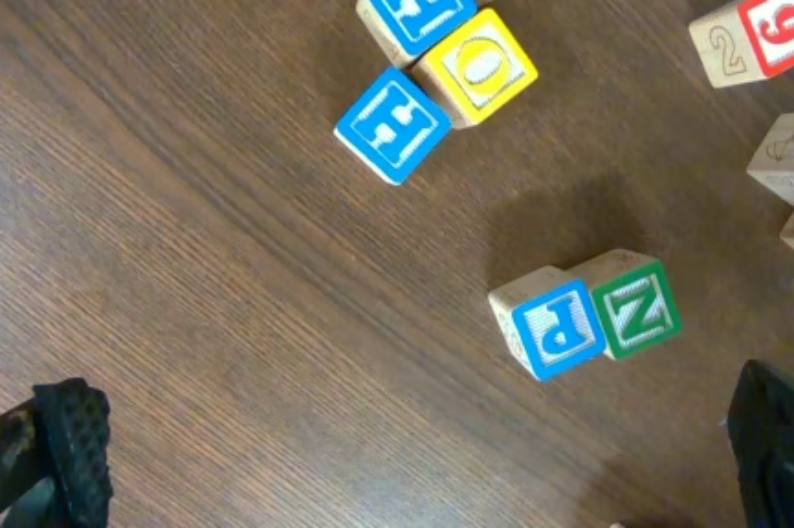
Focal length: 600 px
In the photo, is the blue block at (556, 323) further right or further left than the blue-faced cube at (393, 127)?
right
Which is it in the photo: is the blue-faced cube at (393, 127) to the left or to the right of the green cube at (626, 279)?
left
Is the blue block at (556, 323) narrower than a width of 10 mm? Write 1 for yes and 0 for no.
0
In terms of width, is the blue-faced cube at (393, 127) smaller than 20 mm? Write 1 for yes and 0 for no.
0
